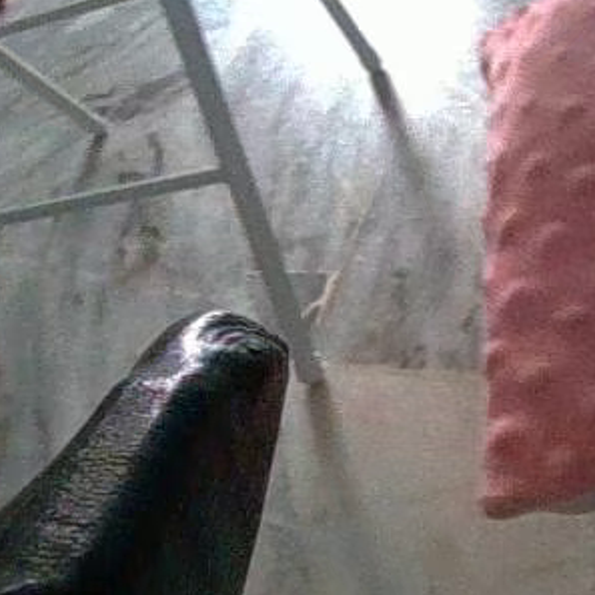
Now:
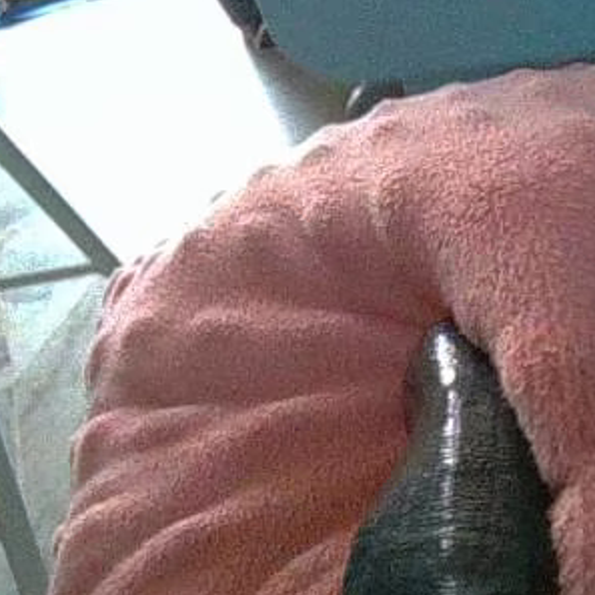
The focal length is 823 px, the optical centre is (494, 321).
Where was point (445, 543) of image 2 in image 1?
moved
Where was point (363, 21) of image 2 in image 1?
out of view
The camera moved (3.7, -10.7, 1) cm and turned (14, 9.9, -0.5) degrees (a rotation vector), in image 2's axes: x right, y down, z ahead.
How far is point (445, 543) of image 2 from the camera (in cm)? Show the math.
In image 1: it moved, so can't triangulate
Depth ≈ 5.9 cm
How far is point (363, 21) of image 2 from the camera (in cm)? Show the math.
In image 1: out of view, so can't triangulate
Depth ≈ 29.3 cm
